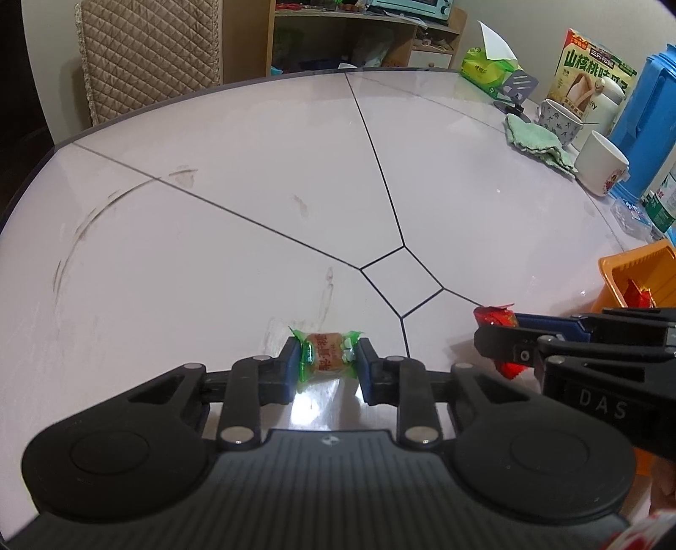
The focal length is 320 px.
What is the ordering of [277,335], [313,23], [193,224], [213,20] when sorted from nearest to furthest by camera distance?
[277,335]
[193,224]
[213,20]
[313,23]

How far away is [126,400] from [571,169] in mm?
557

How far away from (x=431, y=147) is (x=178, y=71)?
833 mm

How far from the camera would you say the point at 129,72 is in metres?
0.641

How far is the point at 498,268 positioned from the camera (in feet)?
0.782

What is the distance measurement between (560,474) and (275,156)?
0.302 meters

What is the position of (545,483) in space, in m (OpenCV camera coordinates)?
(0.039, 0.039, 0.037)

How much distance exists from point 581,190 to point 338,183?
40.4 cm

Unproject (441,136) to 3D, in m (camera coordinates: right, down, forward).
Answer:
(0.143, -0.169, 0.364)

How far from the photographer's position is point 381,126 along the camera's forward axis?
13.85 inches

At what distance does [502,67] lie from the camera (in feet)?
1.594

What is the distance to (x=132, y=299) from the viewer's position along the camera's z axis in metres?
0.178

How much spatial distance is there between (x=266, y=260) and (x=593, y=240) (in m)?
0.387

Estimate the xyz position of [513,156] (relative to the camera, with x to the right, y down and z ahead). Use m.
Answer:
(0.261, -0.158, 0.375)

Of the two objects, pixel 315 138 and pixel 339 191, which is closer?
pixel 339 191

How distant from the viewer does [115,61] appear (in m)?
0.589

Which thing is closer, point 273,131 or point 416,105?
point 273,131

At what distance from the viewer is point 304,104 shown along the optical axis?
36.3 cm

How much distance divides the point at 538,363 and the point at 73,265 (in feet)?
0.994

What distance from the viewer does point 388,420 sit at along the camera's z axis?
15.8cm

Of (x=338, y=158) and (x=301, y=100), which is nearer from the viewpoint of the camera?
(x=338, y=158)

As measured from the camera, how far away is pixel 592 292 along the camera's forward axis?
0.790 feet

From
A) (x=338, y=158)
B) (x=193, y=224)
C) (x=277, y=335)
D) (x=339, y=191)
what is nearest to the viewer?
(x=277, y=335)
